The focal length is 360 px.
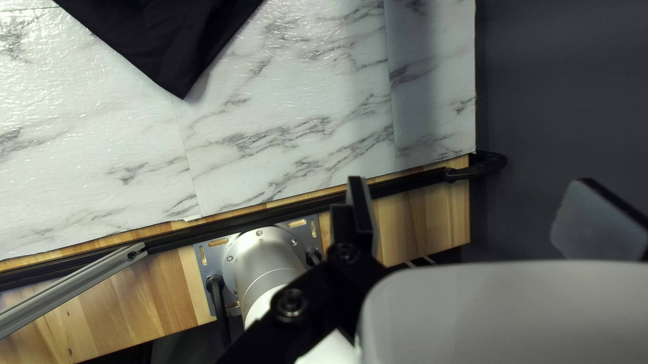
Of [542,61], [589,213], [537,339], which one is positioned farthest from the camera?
[542,61]

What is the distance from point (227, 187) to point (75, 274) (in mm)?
201

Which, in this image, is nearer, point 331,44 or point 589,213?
point 589,213

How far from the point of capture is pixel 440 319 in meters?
0.07

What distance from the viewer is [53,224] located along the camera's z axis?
0.44m

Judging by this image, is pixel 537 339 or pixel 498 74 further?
pixel 498 74

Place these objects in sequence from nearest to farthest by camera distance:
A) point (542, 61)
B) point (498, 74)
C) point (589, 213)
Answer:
1. point (589, 213)
2. point (542, 61)
3. point (498, 74)

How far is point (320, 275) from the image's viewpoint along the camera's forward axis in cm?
10.5

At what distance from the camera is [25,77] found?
1.301 ft

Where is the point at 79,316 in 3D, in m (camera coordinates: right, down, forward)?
(-0.318, 0.180, 0.482)

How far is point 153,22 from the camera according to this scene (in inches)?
16.23

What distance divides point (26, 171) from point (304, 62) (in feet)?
1.20

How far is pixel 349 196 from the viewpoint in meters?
0.13

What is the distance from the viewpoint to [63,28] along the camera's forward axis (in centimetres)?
39.6

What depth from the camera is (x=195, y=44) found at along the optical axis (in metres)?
0.43

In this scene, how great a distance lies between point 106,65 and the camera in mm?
417

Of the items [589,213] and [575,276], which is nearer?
[575,276]

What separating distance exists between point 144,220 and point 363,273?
1.454ft

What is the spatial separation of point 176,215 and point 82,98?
17.9 centimetres

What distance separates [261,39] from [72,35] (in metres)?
0.21

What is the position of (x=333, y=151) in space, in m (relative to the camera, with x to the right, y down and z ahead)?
(0.030, -0.048, 0.530)

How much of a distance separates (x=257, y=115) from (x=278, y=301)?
0.41 m

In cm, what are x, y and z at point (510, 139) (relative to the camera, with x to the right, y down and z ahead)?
(33.3, -7.6, 60.1)
